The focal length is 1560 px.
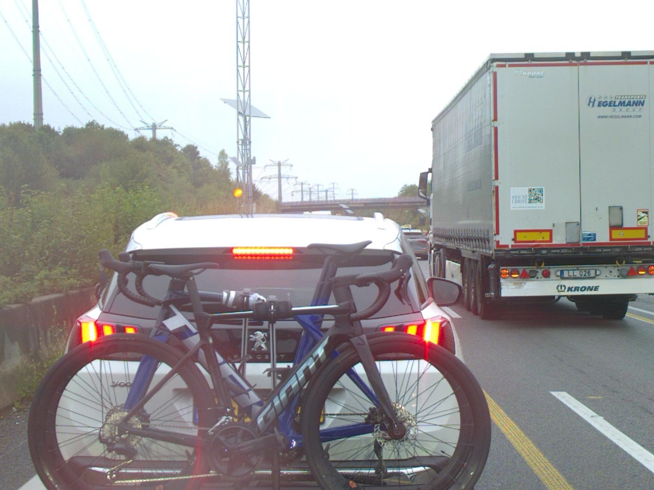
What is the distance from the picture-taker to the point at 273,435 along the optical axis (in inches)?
222

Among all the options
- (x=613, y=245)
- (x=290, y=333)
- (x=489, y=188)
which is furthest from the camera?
(x=489, y=188)

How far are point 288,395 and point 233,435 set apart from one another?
24 cm

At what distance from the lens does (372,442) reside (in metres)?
5.71

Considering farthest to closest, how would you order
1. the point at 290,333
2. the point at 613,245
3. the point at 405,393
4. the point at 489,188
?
the point at 489,188, the point at 613,245, the point at 405,393, the point at 290,333

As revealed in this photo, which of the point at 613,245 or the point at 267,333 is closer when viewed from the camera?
the point at 267,333

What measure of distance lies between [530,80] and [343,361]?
17.4 metres

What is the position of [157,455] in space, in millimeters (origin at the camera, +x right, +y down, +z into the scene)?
(-664, 818, 6128)

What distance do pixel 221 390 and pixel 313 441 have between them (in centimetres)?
50

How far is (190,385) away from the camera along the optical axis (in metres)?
6.14

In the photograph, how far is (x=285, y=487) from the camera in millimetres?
5608

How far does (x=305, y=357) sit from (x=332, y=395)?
28 centimetres

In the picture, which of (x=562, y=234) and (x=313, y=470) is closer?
(x=313, y=470)

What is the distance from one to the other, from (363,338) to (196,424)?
739 mm

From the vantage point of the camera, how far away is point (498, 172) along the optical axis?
23.1 meters

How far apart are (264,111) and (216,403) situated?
59.6 meters

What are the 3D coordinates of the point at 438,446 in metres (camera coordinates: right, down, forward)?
(0.45, 0.80, 6.23)

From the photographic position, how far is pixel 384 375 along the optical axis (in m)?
5.71

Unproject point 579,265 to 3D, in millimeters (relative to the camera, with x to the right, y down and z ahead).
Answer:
(4216, 344, 26088)

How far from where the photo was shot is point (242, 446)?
18.1ft

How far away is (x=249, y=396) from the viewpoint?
229 inches

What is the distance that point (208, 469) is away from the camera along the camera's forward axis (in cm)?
555

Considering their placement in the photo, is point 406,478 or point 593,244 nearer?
point 406,478
